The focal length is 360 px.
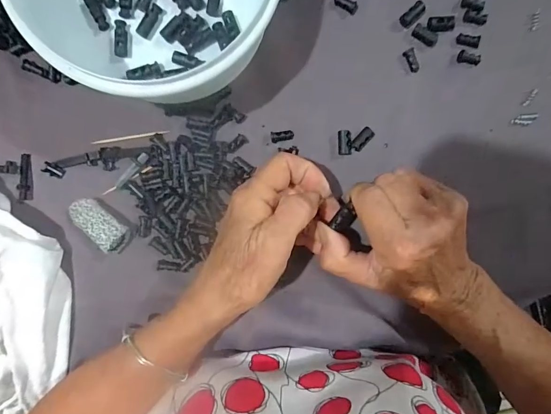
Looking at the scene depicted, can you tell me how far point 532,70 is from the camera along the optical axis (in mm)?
285

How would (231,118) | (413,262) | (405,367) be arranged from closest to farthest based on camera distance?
(413,262) < (405,367) < (231,118)

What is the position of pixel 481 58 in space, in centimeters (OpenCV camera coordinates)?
(15.7, -11.3, 28.4)

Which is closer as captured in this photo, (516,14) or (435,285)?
(435,285)

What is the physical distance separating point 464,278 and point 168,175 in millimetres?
228

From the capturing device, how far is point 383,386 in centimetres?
22.5

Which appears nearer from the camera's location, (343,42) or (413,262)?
(413,262)

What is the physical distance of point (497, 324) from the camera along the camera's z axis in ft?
0.82

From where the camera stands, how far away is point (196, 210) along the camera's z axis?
0.28 m

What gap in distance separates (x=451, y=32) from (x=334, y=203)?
0.520 ft

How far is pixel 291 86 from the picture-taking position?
0.28 m

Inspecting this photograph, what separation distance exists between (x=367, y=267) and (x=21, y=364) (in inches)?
10.56

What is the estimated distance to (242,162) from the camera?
11.20 inches

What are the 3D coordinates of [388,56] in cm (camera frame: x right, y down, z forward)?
(8.7, -11.4, 28.4)

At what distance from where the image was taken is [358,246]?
0.820 ft

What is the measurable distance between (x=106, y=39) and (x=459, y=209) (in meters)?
0.28

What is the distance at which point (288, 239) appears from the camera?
22.2 cm

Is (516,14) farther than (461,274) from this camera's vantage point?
Yes

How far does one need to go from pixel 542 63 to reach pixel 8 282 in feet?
1.41

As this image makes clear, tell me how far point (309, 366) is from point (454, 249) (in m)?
0.13

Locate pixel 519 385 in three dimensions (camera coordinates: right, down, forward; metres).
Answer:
(0.178, 0.130, 0.256)

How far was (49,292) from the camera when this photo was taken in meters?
0.27

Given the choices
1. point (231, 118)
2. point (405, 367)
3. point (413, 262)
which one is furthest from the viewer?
point (231, 118)
